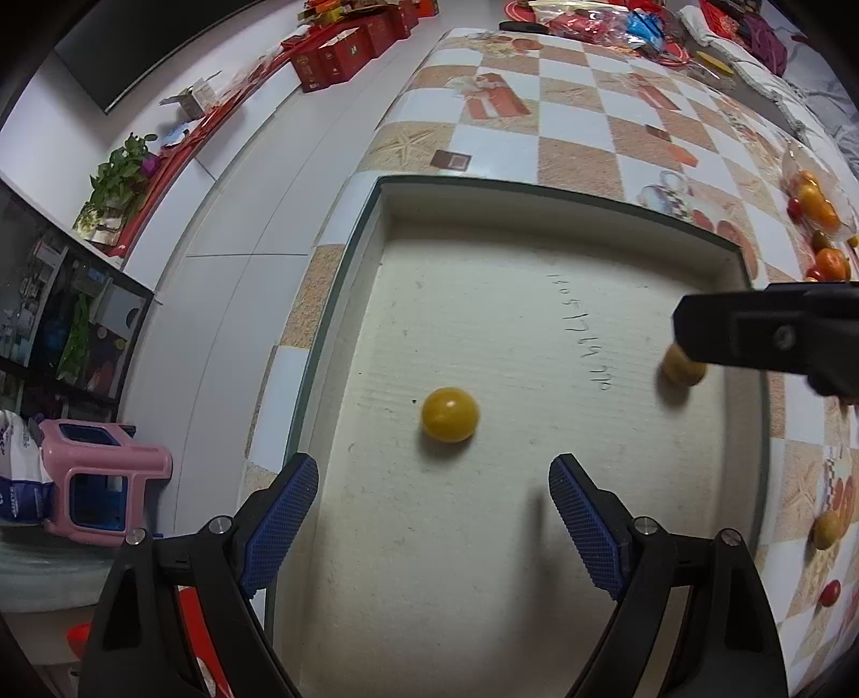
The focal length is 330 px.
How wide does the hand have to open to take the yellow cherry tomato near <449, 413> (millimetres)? 24 mm
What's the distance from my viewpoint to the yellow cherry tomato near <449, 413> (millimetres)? 127 mm
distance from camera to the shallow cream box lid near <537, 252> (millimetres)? 162 mm
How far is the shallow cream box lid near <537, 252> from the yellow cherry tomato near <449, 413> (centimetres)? 9.9 cm
